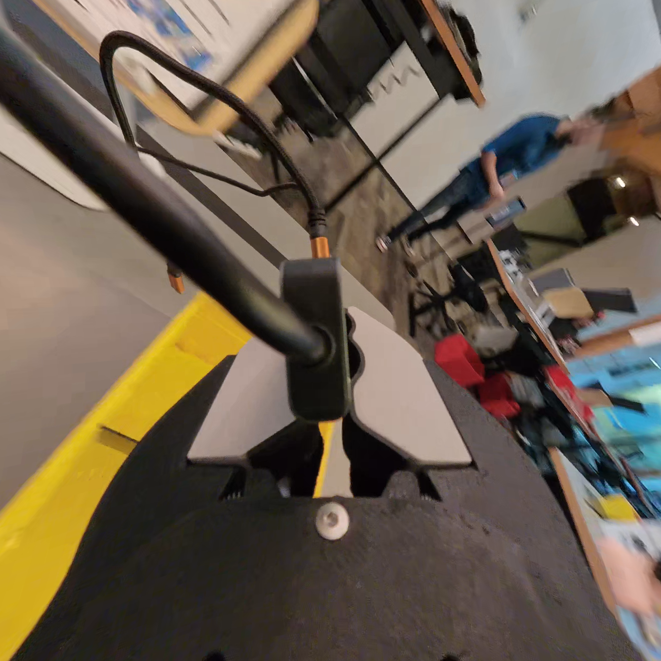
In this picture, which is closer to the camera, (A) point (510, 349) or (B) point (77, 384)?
(B) point (77, 384)

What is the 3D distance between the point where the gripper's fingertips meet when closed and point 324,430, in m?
0.23

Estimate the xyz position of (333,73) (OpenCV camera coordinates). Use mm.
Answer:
(20, -1537, 1661)

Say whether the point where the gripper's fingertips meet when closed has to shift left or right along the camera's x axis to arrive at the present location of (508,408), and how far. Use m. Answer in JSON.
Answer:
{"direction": "right", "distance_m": 1.860}

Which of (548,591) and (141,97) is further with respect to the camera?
(141,97)

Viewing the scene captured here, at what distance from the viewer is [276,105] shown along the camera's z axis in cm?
258.3

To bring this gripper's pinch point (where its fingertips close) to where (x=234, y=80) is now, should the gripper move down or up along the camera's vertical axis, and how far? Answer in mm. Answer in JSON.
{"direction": "up", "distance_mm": 261}

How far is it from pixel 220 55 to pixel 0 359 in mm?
362

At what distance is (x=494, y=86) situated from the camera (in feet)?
11.02

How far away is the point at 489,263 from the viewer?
2363 millimetres

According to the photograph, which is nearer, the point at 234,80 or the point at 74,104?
the point at 74,104

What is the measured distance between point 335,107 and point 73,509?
7.035 ft

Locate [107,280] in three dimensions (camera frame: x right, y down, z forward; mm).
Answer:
(-265, -59, 329)

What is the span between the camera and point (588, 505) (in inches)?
47.37

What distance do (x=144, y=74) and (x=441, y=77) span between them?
1494mm

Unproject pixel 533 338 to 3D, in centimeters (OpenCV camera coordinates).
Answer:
(165.0, 6.3, 225.8)

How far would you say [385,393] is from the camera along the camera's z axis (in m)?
0.08

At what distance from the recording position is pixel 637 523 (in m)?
1.13

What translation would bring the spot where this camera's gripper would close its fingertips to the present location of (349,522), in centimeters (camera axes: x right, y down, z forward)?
(0.3, 4.5, -9.4)

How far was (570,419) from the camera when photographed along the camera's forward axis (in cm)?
298.3

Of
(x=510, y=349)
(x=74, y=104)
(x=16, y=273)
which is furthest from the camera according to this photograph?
(x=510, y=349)

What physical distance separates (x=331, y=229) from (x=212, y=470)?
2428 mm

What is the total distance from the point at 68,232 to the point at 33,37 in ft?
1.09

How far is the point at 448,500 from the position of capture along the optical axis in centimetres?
5.6

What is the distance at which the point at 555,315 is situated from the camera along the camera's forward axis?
2.29 m

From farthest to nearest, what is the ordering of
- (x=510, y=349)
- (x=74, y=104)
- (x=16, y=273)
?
(x=510, y=349) > (x=16, y=273) > (x=74, y=104)

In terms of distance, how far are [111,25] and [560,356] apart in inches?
118.29
